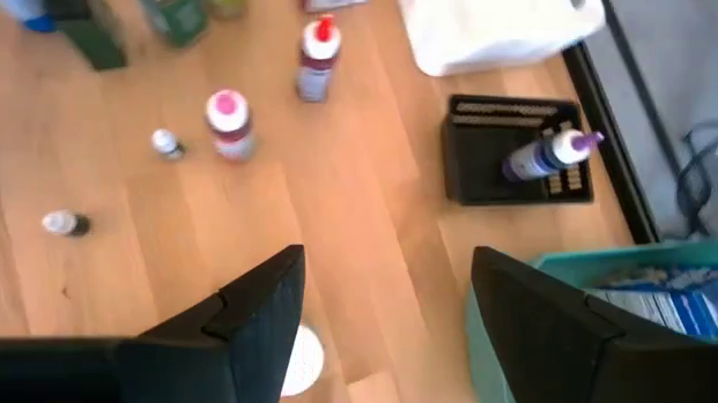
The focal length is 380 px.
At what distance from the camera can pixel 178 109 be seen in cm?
36.3

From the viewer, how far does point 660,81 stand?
166.1 cm

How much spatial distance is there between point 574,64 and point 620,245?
9.07 inches

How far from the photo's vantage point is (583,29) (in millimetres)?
389

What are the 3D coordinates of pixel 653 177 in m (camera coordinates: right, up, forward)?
(1.235, 0.101, 1.561)

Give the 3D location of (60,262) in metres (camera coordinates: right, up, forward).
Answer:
(-0.257, -0.053, 0.321)

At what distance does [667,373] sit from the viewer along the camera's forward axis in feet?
0.158

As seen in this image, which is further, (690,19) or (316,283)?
(690,19)

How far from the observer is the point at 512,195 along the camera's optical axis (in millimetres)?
427

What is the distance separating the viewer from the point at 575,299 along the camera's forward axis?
7.3 cm

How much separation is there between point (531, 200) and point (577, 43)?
242 millimetres

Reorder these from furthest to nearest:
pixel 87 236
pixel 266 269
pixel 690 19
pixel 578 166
pixel 690 19
pixel 578 166
pixel 87 236
pixel 266 269

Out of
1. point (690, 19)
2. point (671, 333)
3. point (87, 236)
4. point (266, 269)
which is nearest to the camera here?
point (671, 333)

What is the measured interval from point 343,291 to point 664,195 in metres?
1.757

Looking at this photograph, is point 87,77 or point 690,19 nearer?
point 87,77

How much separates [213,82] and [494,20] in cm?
34.0

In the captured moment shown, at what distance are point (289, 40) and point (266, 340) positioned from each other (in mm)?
386

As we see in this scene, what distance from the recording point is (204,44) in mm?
379

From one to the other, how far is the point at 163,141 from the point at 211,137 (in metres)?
0.053

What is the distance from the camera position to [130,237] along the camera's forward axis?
0.337 m

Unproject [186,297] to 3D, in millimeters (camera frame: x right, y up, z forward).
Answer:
(-156, -87, 339)

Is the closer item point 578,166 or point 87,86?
point 87,86

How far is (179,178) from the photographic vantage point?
35.4cm
